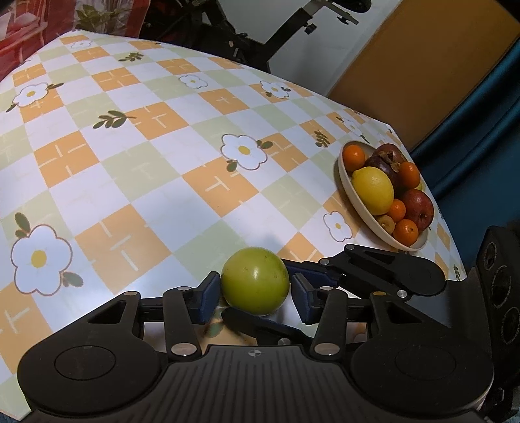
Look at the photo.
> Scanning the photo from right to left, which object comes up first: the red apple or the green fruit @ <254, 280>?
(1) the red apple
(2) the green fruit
1
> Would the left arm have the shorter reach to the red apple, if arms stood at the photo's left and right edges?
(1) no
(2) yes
1
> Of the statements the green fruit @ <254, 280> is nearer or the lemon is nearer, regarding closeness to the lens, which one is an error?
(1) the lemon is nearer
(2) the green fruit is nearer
1
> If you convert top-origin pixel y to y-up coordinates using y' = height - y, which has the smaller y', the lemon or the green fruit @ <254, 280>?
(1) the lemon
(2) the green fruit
2
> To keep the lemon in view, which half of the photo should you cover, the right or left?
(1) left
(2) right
1
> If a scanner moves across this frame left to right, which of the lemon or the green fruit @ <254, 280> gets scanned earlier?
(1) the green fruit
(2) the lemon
1
